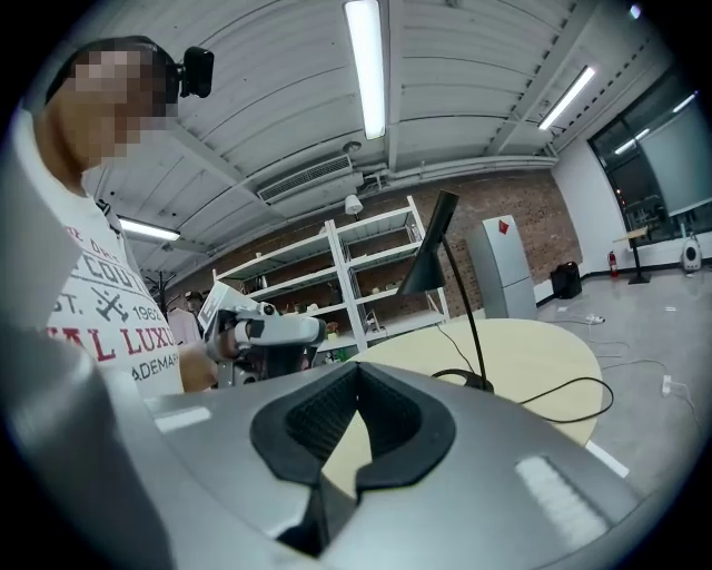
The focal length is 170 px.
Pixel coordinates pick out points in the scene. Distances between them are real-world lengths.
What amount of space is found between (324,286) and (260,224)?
179.6 centimetres

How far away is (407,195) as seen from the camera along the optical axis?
7.854 feet

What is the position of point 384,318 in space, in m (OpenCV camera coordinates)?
(0.367, 0.540, 2.365)

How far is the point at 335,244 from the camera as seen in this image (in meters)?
1.834

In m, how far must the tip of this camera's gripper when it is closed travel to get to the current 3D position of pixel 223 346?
0.150

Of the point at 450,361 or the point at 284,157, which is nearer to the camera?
the point at 450,361

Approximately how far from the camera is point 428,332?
922 mm

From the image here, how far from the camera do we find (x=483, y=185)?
220.8 centimetres

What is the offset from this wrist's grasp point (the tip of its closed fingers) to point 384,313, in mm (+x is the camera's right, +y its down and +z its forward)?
(373, 407, 2263)

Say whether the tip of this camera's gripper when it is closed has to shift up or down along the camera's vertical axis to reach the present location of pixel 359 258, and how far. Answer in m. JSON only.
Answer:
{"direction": "up", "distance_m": 0.296}

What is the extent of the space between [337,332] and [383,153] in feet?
8.411

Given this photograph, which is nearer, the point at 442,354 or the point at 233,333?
the point at 233,333

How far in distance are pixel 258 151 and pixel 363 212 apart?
1.633 m

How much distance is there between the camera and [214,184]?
1.557 m

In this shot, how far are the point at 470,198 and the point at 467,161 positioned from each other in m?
0.583

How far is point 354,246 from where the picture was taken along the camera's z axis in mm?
2460

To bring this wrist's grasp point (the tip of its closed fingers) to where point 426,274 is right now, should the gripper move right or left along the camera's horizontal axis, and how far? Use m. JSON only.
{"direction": "right", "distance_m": 0.172}

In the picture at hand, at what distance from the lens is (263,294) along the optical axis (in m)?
1.976

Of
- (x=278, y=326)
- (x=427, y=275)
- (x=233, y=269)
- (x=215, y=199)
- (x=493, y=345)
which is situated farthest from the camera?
(x=233, y=269)

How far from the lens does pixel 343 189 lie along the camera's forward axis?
7.102ft

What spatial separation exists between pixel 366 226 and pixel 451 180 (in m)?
1.760

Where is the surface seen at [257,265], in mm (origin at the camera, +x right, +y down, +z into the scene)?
(-1399, -219, 2111)

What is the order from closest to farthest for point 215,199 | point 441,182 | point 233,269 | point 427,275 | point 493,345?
point 427,275 < point 493,345 < point 215,199 < point 233,269 < point 441,182

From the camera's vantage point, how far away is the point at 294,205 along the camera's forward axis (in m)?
2.191

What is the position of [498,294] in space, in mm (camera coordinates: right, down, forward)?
(1704, 159, 1695)

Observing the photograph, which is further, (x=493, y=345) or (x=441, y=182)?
(x=441, y=182)

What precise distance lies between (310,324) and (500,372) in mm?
570
